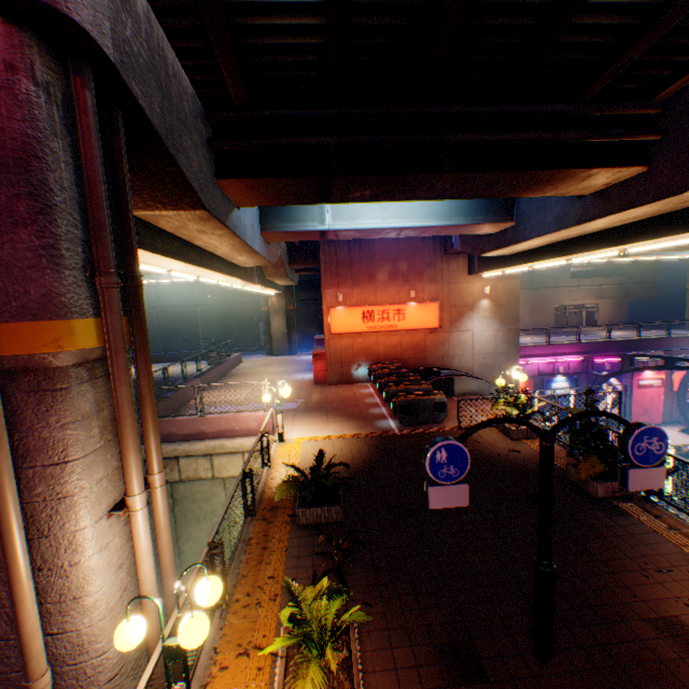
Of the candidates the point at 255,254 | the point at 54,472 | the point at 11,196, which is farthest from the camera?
the point at 255,254

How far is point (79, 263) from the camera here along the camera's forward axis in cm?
371

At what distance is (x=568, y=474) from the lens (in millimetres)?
9008

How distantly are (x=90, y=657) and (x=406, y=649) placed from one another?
3.99m

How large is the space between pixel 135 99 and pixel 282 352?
100 feet

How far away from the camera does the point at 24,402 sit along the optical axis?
11.6 feet

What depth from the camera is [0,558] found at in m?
3.71

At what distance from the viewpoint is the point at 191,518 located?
13.2 meters

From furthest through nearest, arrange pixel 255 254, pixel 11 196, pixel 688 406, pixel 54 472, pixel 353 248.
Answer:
pixel 688 406 > pixel 353 248 > pixel 255 254 > pixel 54 472 > pixel 11 196

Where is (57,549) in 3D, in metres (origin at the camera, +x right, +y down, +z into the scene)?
(-3.13, 2.24, 3.76)

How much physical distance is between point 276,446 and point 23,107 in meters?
10.8

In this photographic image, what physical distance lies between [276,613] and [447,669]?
267cm

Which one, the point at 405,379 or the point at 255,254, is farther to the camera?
the point at 405,379

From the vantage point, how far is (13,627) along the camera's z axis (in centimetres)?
381

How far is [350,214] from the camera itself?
12.8 m

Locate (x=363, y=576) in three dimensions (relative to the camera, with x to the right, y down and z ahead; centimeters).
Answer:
(34, 421, 626)

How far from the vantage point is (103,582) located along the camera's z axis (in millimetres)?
4008

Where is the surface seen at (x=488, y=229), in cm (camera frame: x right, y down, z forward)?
(599, -478, 1436)

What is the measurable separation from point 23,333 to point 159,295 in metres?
46.2

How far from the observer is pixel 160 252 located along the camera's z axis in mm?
7668

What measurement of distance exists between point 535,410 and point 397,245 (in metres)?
12.5

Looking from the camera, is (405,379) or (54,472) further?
(405,379)

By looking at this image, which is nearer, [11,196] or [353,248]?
[11,196]
